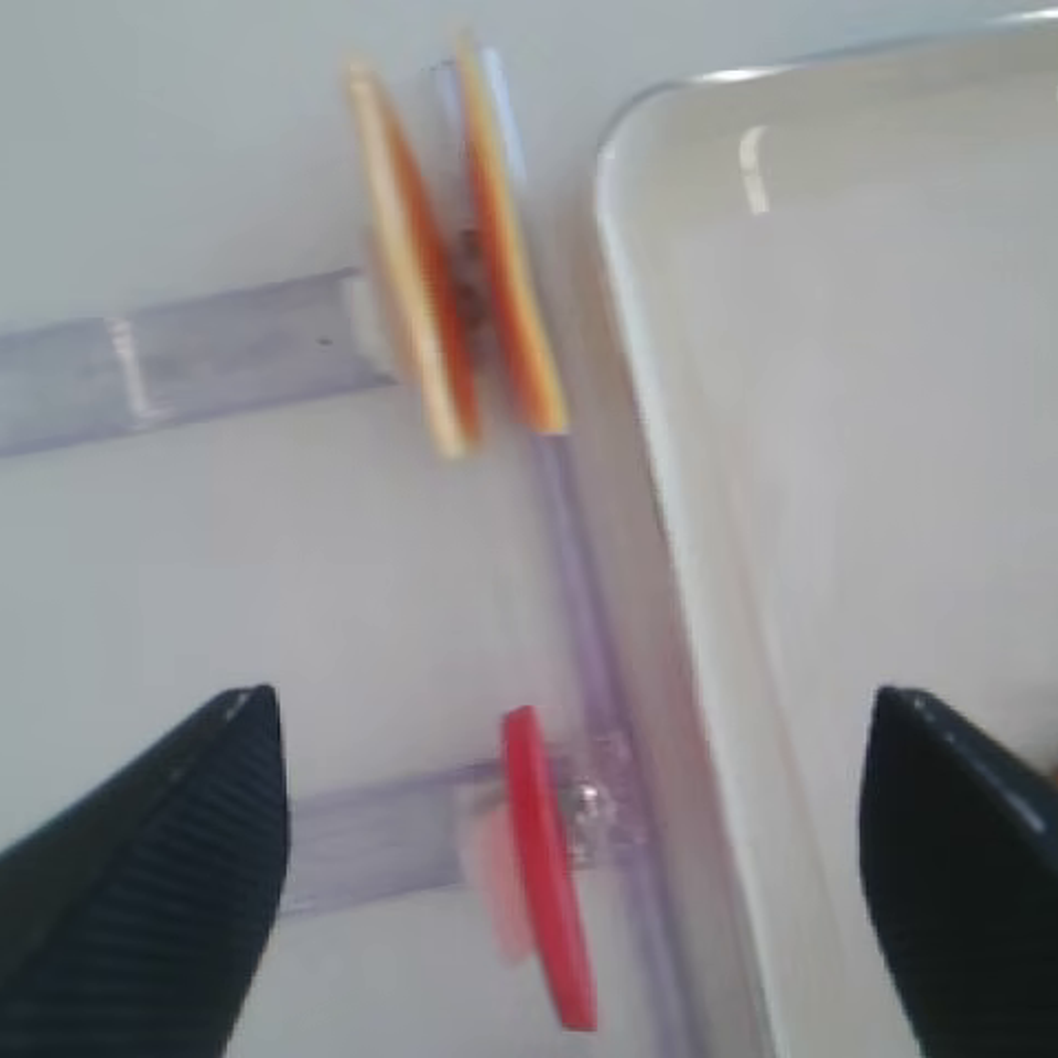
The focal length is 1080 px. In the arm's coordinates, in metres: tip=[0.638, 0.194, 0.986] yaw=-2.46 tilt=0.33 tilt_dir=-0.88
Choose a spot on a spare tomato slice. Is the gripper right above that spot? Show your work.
Spare tomato slice: pixel (543, 882)
Where the gripper would land: (562, 545)
Gap right in the image ≈ -0.005 m
Gap up in the image ≈ -0.067 m
Image right, in the arm's axes = (cos(yaw), sin(yaw)) = (cos(-2.46), sin(-2.46)) = (-0.777, -0.630)
Image up, in the arm's axes = (-sin(yaw), cos(yaw)) = (0.630, -0.777)
Move = gap right × image right + gap up × image up = -0.005 × (-0.777, -0.630) + (-0.067) × (0.630, -0.777) = (-0.038, 0.055) m
Goal = tip + move = (0.638, 0.194) + (-0.038, 0.055) = (0.600, 0.249) m
Length of the move = √((-0.038)² + 0.055²) = 0.067 m
Lined up (within 0.02 m)? 0.067 ≥ 0.02, so no
